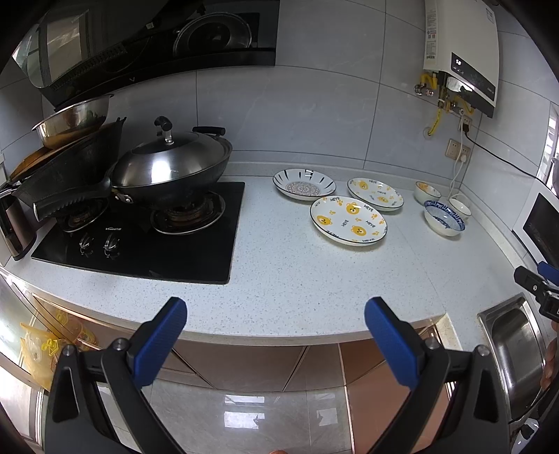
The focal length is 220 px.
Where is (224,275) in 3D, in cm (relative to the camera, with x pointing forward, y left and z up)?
(41.4, 10.6, -8.3)

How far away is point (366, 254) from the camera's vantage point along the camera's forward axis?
493mm

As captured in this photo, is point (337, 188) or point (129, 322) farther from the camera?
point (337, 188)

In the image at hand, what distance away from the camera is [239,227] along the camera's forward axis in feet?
1.796

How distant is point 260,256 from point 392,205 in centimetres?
51.3

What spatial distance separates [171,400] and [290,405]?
0.627 meters

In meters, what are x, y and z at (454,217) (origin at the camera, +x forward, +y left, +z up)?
(0.609, -0.670, 0.063)

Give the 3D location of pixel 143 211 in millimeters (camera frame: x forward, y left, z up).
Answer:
(573, 418, 69)

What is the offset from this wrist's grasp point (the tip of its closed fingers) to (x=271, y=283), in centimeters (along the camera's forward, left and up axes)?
(28.3, 1.0, -6.3)

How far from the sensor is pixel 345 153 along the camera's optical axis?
29.93 inches

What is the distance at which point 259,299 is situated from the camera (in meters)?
0.383

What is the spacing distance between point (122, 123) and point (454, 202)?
50.49 inches

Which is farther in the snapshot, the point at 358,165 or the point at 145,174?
the point at 358,165

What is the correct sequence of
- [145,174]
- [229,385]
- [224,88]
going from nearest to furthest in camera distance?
[145,174]
[224,88]
[229,385]

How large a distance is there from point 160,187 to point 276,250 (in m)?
0.289

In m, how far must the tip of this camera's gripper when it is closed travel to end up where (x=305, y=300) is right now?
0.276

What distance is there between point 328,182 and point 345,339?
54.3cm

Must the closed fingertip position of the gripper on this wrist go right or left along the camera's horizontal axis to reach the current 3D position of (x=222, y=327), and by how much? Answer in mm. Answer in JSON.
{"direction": "left", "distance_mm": 92}

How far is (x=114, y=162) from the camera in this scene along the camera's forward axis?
1.549 feet

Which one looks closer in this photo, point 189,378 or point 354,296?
point 354,296

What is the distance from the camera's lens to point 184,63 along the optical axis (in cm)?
46.6

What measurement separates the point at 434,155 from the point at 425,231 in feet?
1.463

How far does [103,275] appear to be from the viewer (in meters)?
0.376

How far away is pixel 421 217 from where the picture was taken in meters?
0.654

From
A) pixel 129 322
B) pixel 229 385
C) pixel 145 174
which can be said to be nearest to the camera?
pixel 129 322

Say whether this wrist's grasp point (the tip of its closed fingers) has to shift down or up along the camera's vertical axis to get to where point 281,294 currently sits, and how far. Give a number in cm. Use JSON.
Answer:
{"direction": "down", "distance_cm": 8.0}

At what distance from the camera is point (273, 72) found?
56.3 cm
